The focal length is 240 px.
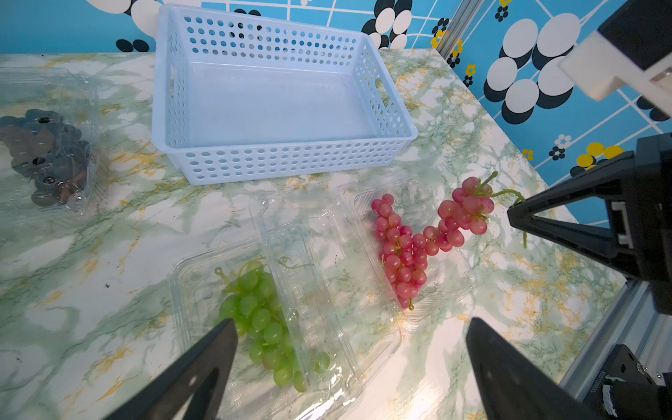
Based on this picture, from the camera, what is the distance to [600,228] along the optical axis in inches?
6.50

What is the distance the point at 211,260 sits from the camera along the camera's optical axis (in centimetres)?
28.2

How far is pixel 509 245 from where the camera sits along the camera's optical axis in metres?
0.435

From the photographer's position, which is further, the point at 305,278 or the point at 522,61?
the point at 522,61

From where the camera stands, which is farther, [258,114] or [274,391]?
[258,114]

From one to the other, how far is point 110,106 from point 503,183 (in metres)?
0.701

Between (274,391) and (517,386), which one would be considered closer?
(517,386)

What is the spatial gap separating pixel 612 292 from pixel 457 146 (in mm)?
394

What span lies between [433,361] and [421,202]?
0.732ft

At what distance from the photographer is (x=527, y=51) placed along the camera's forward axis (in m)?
0.586

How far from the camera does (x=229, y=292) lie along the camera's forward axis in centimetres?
27.2

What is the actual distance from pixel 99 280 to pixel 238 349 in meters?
0.157

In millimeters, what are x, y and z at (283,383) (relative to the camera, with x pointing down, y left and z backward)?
(173, 63, -233)

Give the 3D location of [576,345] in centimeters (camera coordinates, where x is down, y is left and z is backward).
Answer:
(22.4, -36.9, -37.8)

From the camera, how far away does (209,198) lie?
31.5 centimetres

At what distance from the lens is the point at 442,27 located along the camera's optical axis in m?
0.703

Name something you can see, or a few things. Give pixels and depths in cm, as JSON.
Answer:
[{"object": "blue basket", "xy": [275, 163], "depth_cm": 32.4}]

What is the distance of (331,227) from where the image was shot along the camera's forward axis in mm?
347
